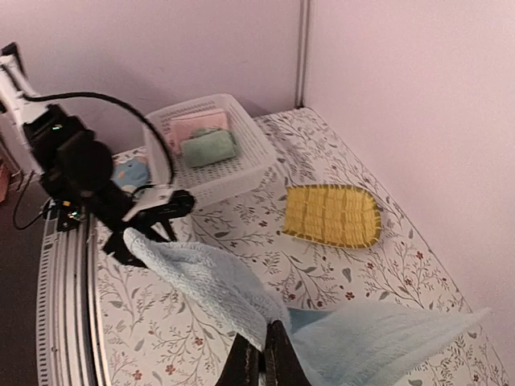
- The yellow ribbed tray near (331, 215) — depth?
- From where the picture was taken, the yellow ribbed tray near (331, 215) is about 58.9cm away.
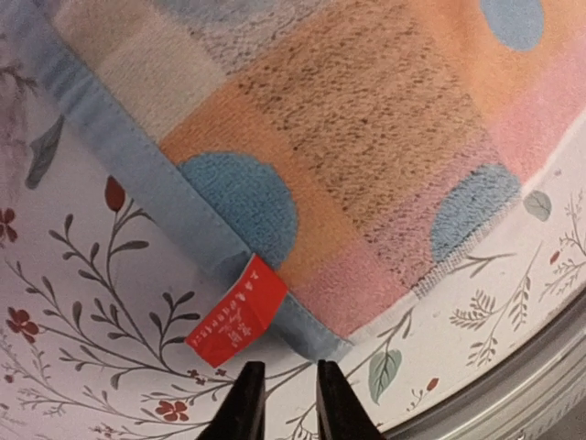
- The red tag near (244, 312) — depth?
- From where the picture was taken, the red tag near (244, 312) is about 8.7cm away.
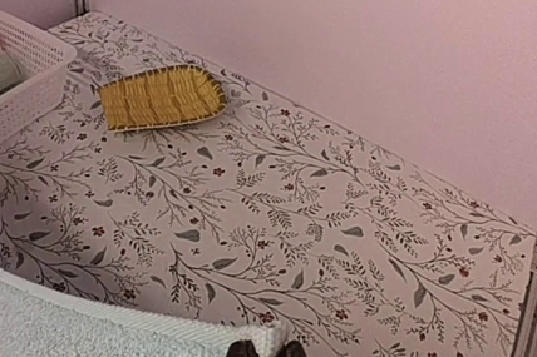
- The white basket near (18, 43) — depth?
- From where the picture was taken, the white basket near (18, 43) is about 73.3cm away.
